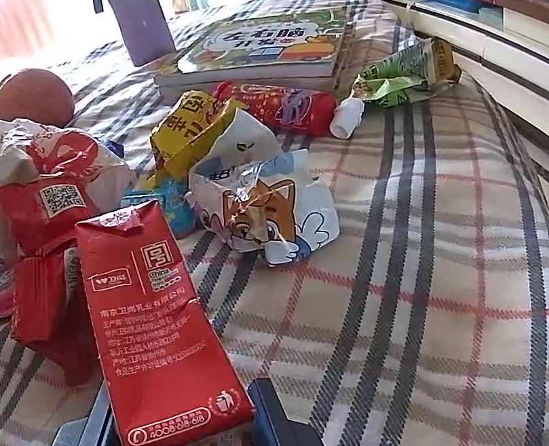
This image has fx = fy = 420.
- Compute the depth of the spot at pixel (392, 198) in camera coordinates.
(A) 436 mm
(B) 207 mm
(C) 99 mm
(D) 916 mm
- B
- What depth would a depth sensor at the camera report for the spot at pixel (205, 339)?
(A) 30 mm
(B) 56 mm
(C) 103 mm
- C
- Measure the straight-line distance from the spot at pixel (341, 246) to the spot at pixel (382, 370).
(A) 93 mm
(B) 62 mm
(C) 41 mm
- B
- checking depth order, the spot at pixel (11, 212) or the spot at pixel (389, 16) nearer the camera?
(A) the spot at pixel (389, 16)
(B) the spot at pixel (11, 212)
- B
- If you stretched a string from the spot at pixel (11, 212) straight to the spot at pixel (392, 198), how long would it be?
(A) 325 mm
(B) 175 mm
- B
- What's the camera depth reading for the spot at pixel (341, 246)?
(A) 39 mm
(B) 406 mm
(C) 186 mm
(D) 85 mm
- C
- Could you estimate how far the spot at pixel (45, 400) is from the camera?
(A) 300 mm
(B) 146 mm
- B
